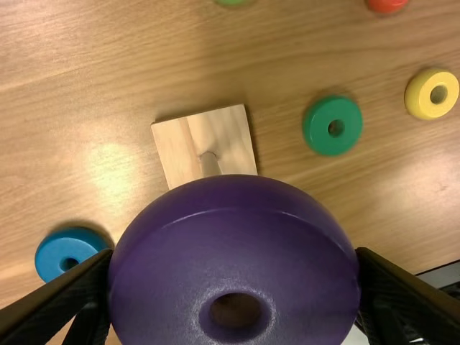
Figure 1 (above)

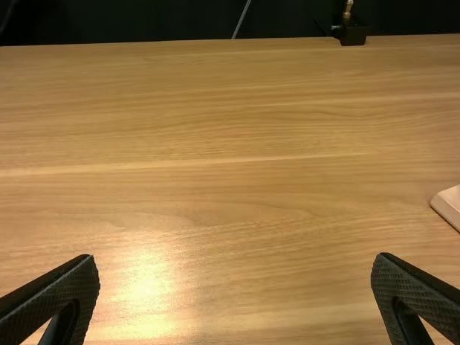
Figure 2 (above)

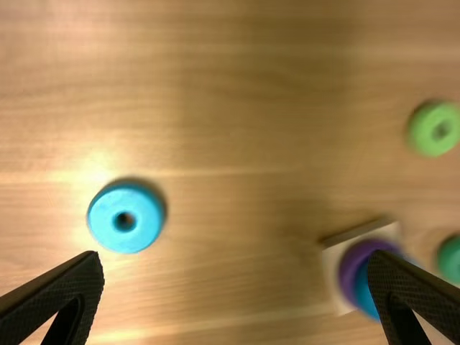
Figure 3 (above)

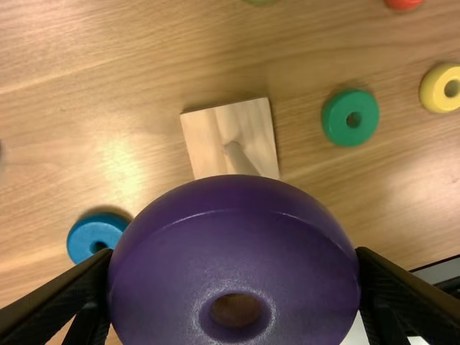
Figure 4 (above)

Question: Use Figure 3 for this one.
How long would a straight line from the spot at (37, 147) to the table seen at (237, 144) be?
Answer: It's about 16.7 centimeters.

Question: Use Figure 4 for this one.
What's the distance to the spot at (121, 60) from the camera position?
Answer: Estimated at 25.1 centimeters.

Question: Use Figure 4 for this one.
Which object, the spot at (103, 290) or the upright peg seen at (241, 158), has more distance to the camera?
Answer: I'd go with the upright peg seen at (241, 158).

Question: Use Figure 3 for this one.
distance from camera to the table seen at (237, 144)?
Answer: The table seen at (237, 144) sits about 25.9 centimeters away.

